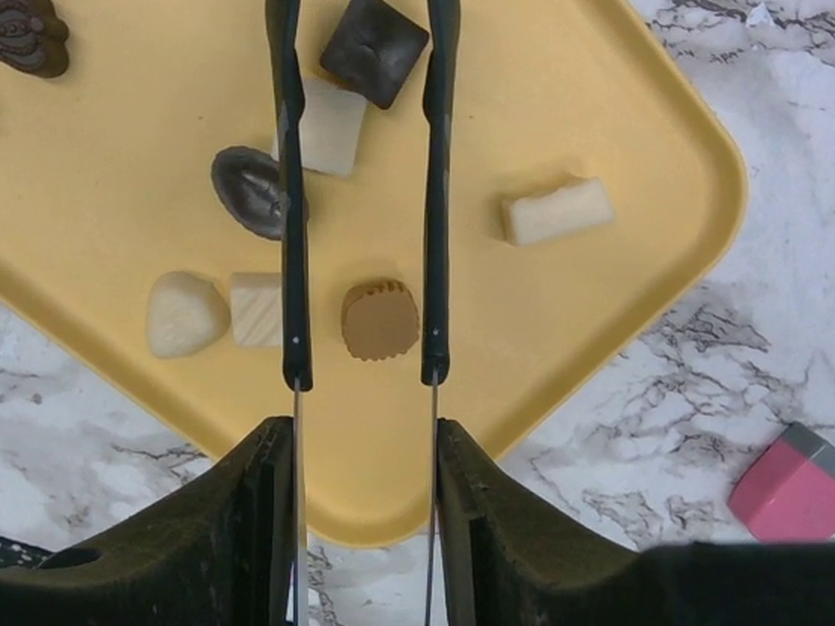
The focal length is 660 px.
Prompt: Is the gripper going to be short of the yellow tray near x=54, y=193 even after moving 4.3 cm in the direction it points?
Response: yes

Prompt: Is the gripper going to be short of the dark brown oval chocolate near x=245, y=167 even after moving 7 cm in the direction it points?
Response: yes

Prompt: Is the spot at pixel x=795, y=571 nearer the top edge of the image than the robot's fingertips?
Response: No.

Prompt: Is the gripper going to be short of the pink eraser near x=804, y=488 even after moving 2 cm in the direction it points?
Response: yes

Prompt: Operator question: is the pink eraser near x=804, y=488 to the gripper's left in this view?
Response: no

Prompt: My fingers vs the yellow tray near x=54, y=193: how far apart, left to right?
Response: 113 mm to the left, more or less.

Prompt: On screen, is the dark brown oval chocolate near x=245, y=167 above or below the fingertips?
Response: In the picture, the dark brown oval chocolate near x=245, y=167 is above the fingertips.

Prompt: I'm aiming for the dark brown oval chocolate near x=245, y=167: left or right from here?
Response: My answer: left.

